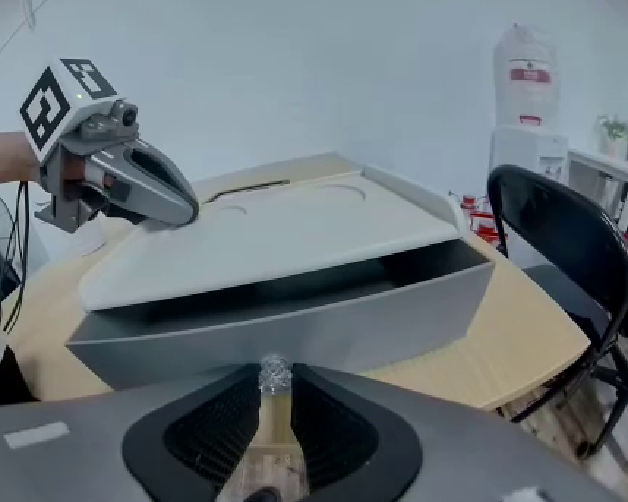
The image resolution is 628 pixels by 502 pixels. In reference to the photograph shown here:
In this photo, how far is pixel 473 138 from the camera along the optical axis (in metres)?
0.95

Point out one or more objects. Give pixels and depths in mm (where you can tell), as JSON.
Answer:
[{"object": "small clear knob", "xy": [275, 369]}, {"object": "drawer", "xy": [293, 319], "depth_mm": 101}]

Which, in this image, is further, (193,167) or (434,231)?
(193,167)

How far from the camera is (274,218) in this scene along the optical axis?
161mm

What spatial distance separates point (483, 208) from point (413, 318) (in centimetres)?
117.9

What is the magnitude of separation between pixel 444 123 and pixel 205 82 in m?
1.06

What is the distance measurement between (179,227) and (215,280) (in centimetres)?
10.2

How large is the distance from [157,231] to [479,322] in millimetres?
277

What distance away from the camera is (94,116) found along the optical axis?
0.394ft

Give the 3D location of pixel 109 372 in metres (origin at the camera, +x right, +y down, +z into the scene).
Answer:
(-0.129, 0.079, 0.094)

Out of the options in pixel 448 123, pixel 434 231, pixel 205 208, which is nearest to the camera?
pixel 434 231

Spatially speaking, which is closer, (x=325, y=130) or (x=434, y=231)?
(x=434, y=231)

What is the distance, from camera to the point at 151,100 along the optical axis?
2.225 ft

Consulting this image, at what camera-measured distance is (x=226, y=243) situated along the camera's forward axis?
0.451ft

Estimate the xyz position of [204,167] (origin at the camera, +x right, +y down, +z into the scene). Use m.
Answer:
(-0.477, -0.377, 0.871)

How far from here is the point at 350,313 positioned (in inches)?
4.18

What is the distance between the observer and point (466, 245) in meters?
0.13

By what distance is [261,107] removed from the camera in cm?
79.4
